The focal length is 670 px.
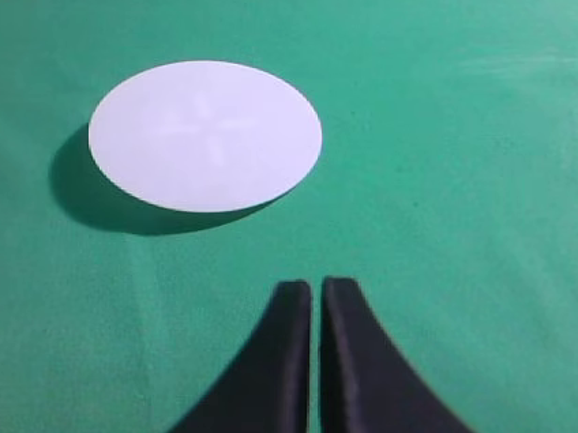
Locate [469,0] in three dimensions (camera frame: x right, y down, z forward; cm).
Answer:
(12.1, -14.5, 43.7)

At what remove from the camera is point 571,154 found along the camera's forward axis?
325 millimetres

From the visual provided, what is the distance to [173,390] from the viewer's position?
9.97 inches

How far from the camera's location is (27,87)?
15.43 inches

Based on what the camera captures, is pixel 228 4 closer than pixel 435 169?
No

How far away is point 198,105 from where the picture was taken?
1.170 feet

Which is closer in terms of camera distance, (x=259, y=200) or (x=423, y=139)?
(x=259, y=200)

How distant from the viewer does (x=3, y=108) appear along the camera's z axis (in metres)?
0.379

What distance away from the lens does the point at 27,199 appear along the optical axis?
1.070 feet

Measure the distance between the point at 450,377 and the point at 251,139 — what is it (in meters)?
0.155

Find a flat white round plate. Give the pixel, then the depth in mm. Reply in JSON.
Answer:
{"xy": [205, 135], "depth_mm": 342}

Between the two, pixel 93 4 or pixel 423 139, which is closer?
pixel 423 139

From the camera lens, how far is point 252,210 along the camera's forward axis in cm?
31.3

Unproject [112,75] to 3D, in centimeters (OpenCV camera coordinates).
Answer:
(-10.5, -8.4, 39.8)

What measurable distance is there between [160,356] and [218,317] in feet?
0.086

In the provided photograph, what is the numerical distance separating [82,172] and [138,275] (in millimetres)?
78

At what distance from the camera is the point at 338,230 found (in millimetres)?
301

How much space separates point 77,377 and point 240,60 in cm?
21.6
